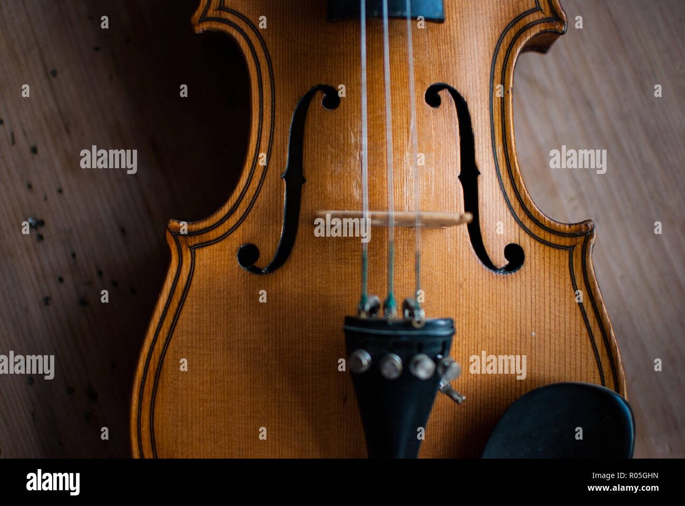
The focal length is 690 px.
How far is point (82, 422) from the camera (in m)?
0.32
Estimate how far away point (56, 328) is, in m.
0.32
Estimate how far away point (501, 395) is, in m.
0.26
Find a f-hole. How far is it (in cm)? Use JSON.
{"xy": [472, 180], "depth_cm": 26.4}
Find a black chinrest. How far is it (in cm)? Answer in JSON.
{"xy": [560, 425], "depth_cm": 25.2}
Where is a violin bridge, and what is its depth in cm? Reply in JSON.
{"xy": [402, 219], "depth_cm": 24.0}
